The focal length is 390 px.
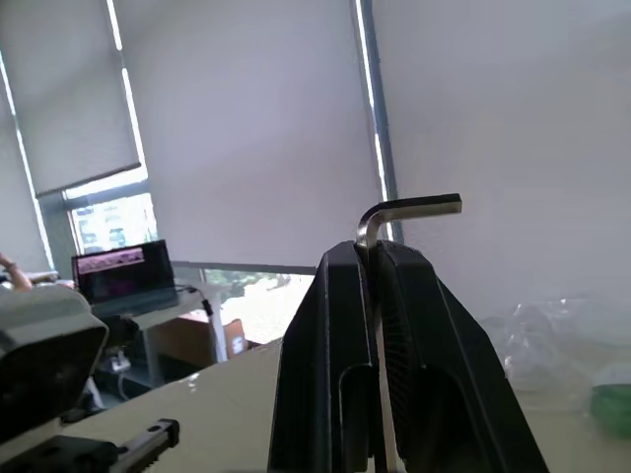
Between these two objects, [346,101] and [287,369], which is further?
[346,101]

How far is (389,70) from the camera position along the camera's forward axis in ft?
2.681

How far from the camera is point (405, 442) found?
6.8 cm

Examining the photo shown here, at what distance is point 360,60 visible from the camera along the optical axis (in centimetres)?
87.9

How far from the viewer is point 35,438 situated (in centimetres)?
16.1

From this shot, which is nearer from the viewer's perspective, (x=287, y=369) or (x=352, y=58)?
(x=287, y=369)

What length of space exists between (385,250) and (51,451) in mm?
173

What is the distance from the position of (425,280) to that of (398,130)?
0.810 m

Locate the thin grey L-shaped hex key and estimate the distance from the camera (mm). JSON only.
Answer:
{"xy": [406, 212], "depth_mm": 99}

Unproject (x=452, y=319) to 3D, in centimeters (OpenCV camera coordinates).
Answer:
(2.4, 1.4, 6.7)

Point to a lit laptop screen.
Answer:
[114, 279]

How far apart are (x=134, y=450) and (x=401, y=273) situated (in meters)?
0.189

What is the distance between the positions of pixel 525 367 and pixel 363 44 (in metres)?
0.708

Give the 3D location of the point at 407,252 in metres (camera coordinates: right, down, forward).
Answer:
(0.021, 0.003, 0.083)

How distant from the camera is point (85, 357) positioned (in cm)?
15.6

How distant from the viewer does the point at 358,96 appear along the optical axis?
0.899 m

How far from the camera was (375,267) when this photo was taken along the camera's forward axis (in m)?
0.088

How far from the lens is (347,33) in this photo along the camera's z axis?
2.901ft
